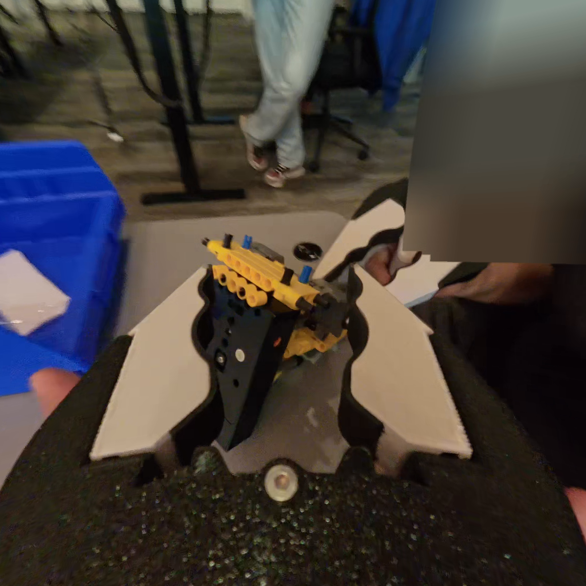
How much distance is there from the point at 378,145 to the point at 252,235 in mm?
2202

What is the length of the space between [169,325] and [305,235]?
287 millimetres

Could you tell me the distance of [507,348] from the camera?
0.297 m

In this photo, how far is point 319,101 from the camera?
2.590m

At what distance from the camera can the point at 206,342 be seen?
0.340 ft

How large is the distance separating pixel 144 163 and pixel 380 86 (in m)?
1.513

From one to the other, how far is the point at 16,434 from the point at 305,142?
2305 mm

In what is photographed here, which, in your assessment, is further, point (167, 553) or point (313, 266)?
point (313, 266)

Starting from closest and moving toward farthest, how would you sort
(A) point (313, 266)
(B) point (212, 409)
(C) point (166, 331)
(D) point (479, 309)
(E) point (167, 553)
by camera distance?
1. (E) point (167, 553)
2. (B) point (212, 409)
3. (C) point (166, 331)
4. (A) point (313, 266)
5. (D) point (479, 309)

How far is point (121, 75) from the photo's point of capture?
2889mm

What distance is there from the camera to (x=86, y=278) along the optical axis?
0.758 feet

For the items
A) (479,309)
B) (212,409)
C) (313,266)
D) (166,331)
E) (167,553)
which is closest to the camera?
(167,553)

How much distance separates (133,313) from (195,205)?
4.846 ft

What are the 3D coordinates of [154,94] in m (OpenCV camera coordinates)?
(-0.545, -0.775, 1.137)

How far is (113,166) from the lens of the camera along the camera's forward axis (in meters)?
1.802

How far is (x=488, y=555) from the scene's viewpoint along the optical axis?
0.146 ft

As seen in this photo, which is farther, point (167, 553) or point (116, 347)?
point (116, 347)

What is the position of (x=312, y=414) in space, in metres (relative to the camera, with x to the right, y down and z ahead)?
(0.015, 0.093, 0.226)

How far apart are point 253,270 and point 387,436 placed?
4.05 inches

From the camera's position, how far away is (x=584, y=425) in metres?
0.225

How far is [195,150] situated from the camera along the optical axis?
1.996m

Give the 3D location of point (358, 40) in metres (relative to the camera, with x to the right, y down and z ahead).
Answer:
(0.321, -1.243, 1.471)
